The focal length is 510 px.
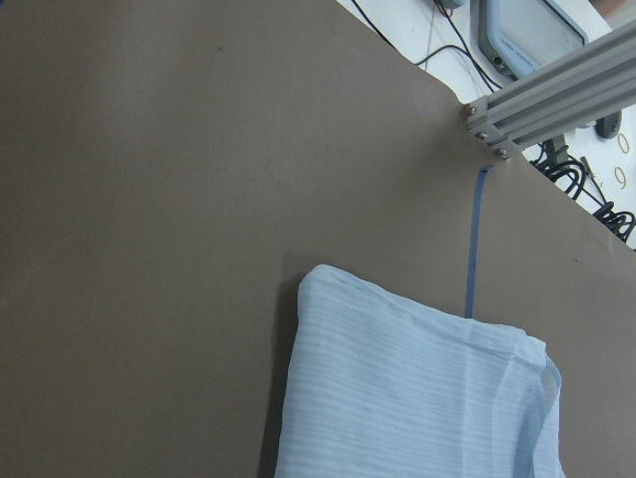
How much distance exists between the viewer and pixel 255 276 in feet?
1.050

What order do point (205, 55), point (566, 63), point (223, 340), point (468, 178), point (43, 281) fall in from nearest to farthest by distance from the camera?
1. point (43, 281)
2. point (223, 340)
3. point (205, 55)
4. point (566, 63)
5. point (468, 178)

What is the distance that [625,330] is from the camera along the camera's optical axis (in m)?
0.628

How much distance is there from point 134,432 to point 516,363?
35.0 centimetres

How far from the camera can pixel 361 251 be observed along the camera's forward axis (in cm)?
38.4

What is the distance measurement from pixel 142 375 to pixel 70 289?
0.185 ft

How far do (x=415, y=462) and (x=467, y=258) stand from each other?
18.4 centimetres

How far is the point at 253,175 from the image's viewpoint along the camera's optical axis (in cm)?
33.8

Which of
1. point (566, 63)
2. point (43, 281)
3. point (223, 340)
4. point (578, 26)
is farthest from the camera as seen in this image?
point (578, 26)

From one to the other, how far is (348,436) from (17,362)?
0.662 ft

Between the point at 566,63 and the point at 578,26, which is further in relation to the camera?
the point at 578,26

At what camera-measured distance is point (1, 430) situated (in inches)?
8.65

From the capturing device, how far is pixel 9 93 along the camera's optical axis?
257 millimetres

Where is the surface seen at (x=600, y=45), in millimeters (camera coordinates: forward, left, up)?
(413, -225, 154)

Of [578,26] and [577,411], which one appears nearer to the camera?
[577,411]

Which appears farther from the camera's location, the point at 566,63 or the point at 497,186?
the point at 497,186

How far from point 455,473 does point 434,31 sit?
56.9 cm

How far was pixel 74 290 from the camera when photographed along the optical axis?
0.252 m

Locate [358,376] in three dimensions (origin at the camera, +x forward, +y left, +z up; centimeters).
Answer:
(35.1, -2.8, -9.5)

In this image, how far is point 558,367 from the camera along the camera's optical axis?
0.512 m

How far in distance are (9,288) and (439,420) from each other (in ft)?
1.000

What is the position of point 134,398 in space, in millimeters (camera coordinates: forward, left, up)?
(257, 93, -81)

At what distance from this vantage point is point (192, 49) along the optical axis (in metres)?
0.332
